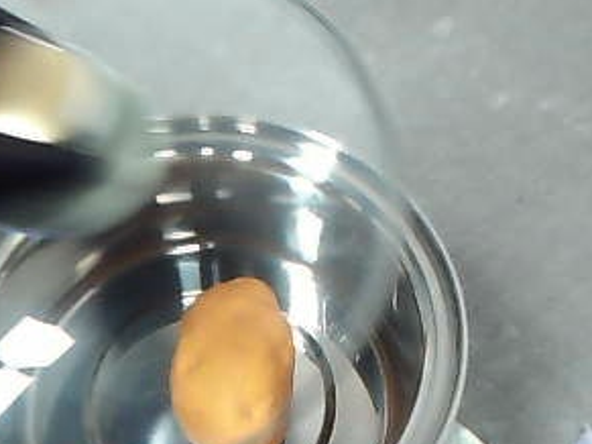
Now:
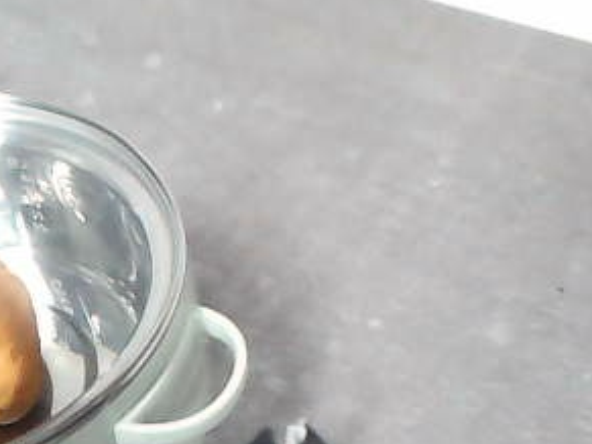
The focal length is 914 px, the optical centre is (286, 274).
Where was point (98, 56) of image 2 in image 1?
[387, 5]
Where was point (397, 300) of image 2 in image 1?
out of view
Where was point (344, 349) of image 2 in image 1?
[576, 433]
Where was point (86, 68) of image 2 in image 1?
[372, 18]
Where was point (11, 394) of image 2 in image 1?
out of view
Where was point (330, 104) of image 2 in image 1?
out of view
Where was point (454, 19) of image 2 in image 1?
out of view
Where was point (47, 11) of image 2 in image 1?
out of view
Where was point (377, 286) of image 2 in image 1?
out of view
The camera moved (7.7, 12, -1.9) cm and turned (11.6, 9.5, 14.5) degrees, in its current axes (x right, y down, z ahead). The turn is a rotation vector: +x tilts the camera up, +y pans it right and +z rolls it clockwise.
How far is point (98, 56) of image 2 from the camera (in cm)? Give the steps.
Match in image 1: (387, 5)
Lens distortion: small
Without the rotation = (387, 5) rotated by (-11.6, -9.5, -14.5) degrees = (190, 199)
Disparity in y = 199 − 56 = 143 px
Pixels from centre = 199 − 274 = -75 px
Depth = (focal length × move down − pixels from centre × move ahead) / disparity = (914 × 12 − (-75) × (-1.9)) / 143 = (10968 − 142.5) / 143 = 10825.5 / 143 = 75.7 cm
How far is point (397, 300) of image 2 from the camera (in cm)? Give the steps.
Match in image 1: out of view, so can't triangulate
Estimated depth ≈ 57.3 cm
